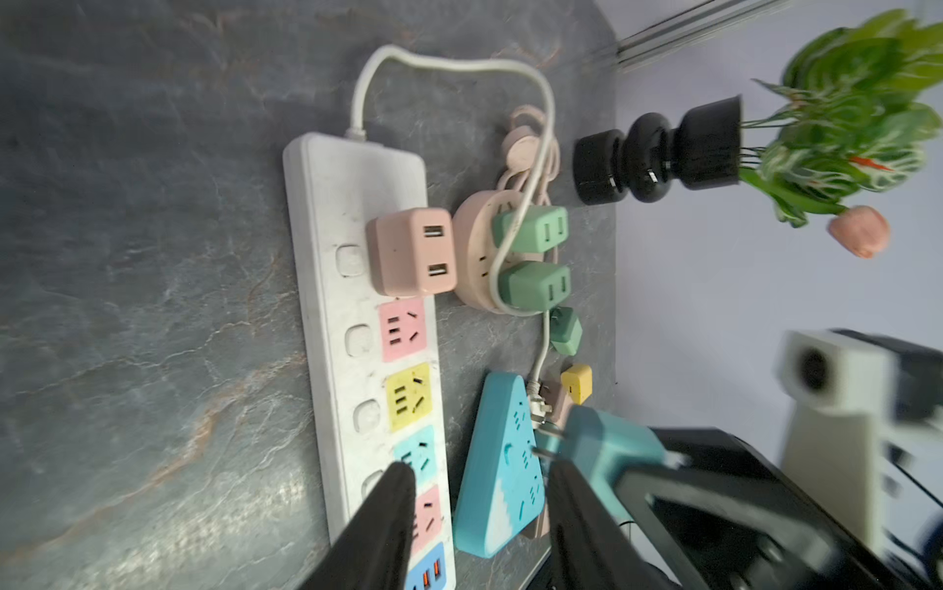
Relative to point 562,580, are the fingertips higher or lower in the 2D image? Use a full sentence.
In the 2D image, the fingertips appear higher than point 562,580.
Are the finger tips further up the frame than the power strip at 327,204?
No.
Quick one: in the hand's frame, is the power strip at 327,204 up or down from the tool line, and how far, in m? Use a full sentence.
In the gripper's frame, the vertical correction needed to align with the power strip at 327,204 is 0.049 m up.
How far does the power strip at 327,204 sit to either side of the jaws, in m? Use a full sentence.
Compared with the fingertips, the power strip at 327,204 sits off to the side by 0.074 m to the left.
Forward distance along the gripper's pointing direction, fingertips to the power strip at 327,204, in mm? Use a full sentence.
The fingertips would come level with the power strip at 327,204 after a forward move of 104 mm.
